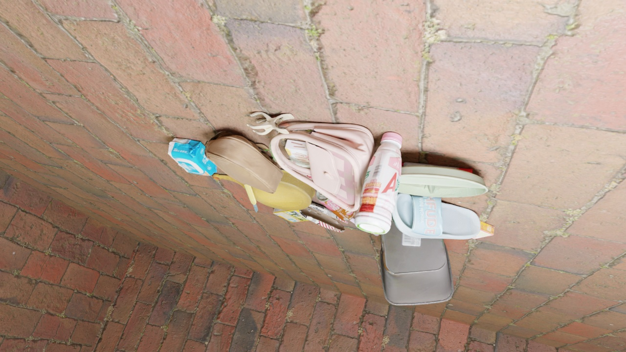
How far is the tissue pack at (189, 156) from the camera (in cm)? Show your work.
Opposite edges: (174, 138), (211, 175)
Real size across the line of sight: about 14.7 cm
Size in the image = sqrt((211 - 174)^2 + (175 - 138)^2) = 52 px
Focal length: about 450 px
Distance = focal length * real size / size in the image = 450 * 14.7 / 52 = 127.2 cm
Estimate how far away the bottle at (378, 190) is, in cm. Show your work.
Opposite edges: (396, 132), (370, 233)
Real size across the line of sight: about 19.9 cm
Size in the image = sqrt((396 - 370)^2 + (233 - 132)^2) = 104 px
Distance = focal length * real size / size in the image = 450 * 19.9 / 104 = 86.1 cm
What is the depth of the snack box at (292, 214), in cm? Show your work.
Opposite edges: (274, 214), (305, 217)
Real size across the line of sight: about 10.5 cm
Size in the image = sqrt((305 - 274)^2 + (217 - 214)^2) = 31 px
Distance = focal length * real size / size in the image = 450 * 10.5 / 31 = 152.4 cm
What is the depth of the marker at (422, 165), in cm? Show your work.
Opposite edges: (402, 164), (473, 170)
Real size across the line of sight: about 15.1 cm
Size in the image = sqrt((473 - 402)^2 + (170 - 164)^2) = 71 px
Distance = focal length * real size / size in the image = 450 * 15.1 / 71 = 95.7 cm
